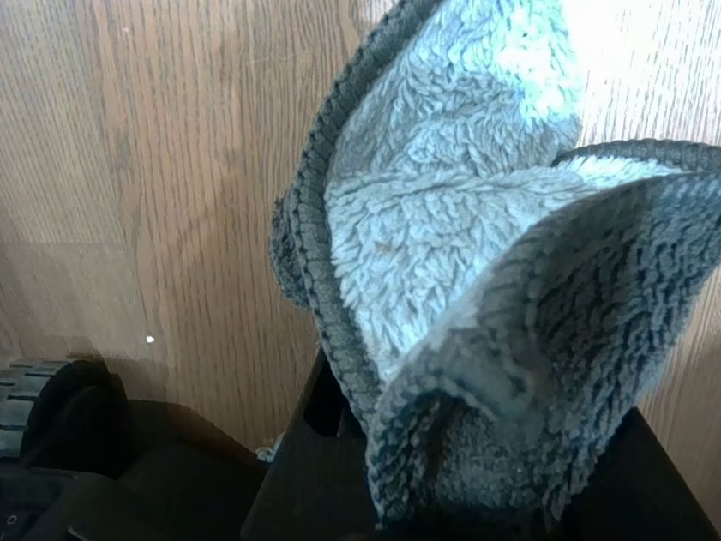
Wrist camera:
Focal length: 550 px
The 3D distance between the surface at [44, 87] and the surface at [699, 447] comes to 733 millimetres.
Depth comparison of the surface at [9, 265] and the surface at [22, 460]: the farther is the surface at [9, 265].
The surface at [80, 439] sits 513 millimetres from the camera.
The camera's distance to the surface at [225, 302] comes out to 535 millimetres.
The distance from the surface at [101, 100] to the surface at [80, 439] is 297 millimetres.
